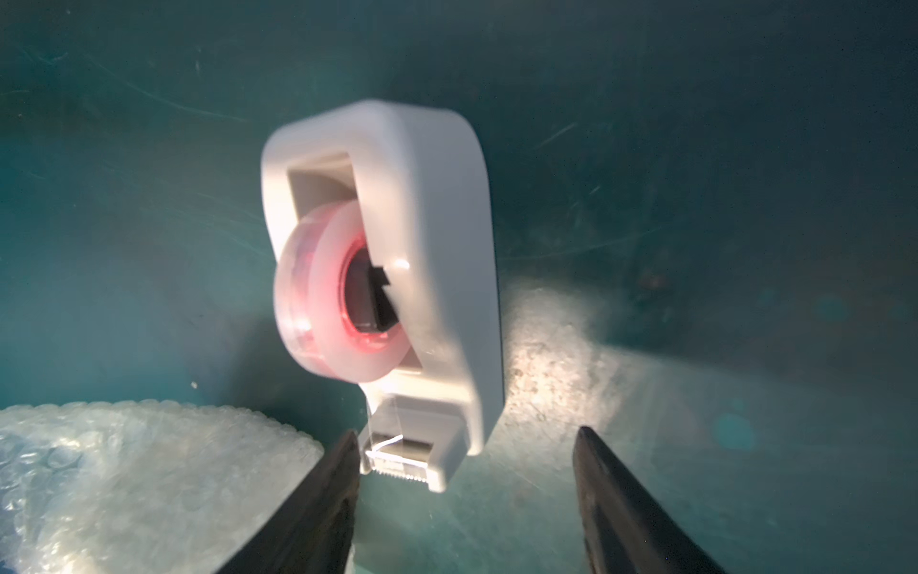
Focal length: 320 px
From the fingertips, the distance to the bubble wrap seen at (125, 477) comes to 171 millimeters.
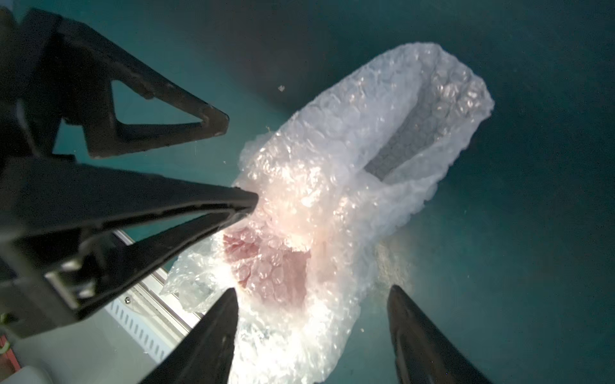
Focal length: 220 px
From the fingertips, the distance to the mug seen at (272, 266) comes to 47 millimeters.
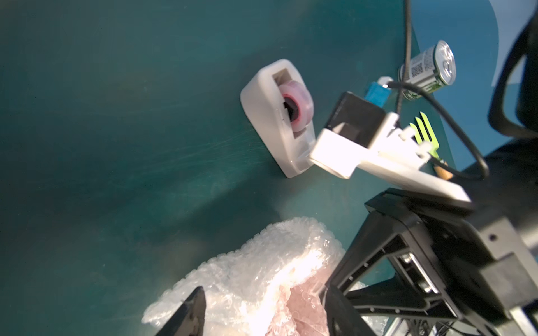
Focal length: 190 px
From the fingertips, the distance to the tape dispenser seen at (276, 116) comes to 142 millimeters.
